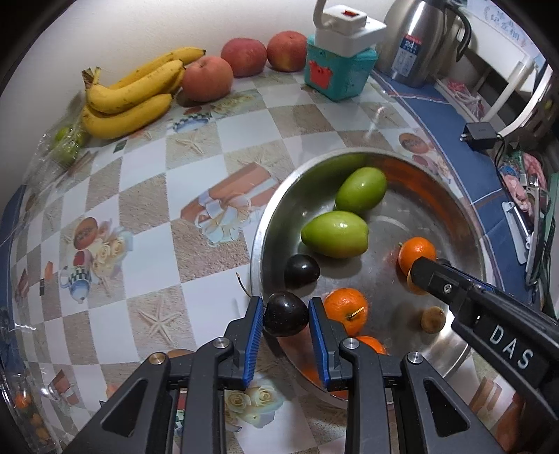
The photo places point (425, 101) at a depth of 28.1 centimeters.
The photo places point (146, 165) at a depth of 20.4 centimeters.
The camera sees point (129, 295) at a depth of 16.6 centimeters.
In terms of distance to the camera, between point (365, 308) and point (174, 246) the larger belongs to point (174, 246).
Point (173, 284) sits 17.2 centimeters from the camera.
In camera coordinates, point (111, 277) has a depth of 17.0 centimeters.
